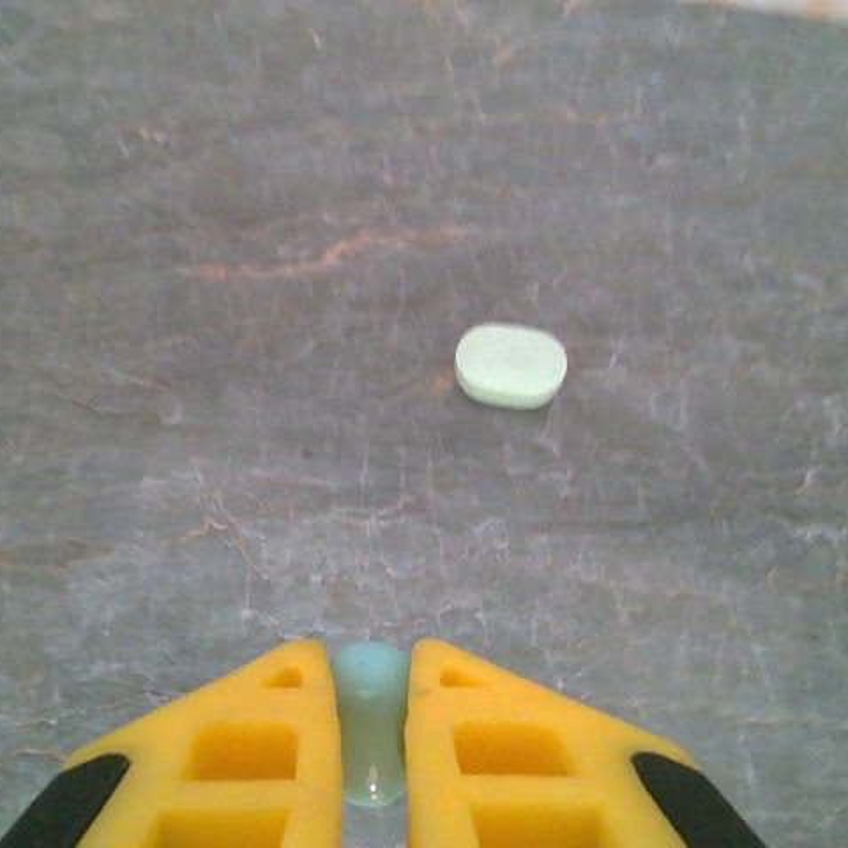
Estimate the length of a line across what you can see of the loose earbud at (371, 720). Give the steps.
Real size ≈ 2.1 cm
Edges: (371, 642), (371, 806)
Size in pixels = 806 − 642 = 164 px
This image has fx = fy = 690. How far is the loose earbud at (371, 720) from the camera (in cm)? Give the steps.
Depth = focal length × real size / size in pixels = 690 × 2.1 / 164 = 8.8 cm
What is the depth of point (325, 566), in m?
0.360
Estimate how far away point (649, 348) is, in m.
0.391
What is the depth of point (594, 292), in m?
0.408
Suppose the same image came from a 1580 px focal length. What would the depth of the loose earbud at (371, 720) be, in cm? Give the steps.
Depth = focal length × real size / size in pixels = 1580 × 2.1 / 164 = 20.2 cm
